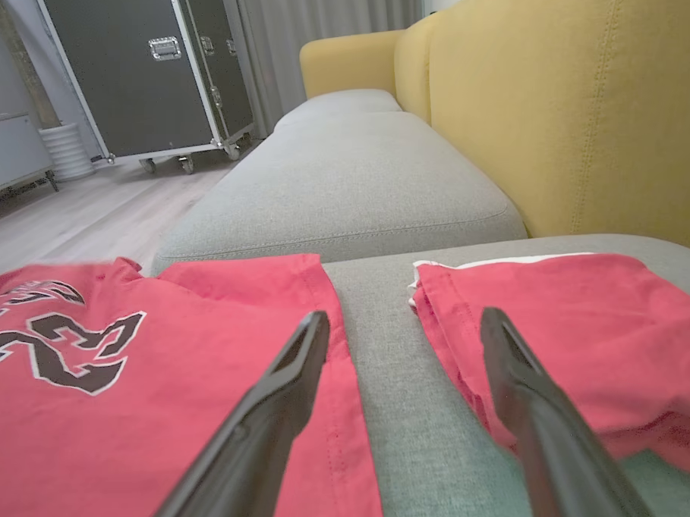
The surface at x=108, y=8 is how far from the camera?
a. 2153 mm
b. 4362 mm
a
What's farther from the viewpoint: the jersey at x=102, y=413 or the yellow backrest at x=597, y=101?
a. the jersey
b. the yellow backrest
b
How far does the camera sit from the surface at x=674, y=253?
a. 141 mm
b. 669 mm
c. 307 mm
c
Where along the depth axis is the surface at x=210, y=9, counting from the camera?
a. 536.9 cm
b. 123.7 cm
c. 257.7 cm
c
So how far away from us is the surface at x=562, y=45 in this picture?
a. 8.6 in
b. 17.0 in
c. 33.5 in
b
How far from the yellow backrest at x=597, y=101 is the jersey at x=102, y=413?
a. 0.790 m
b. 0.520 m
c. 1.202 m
b
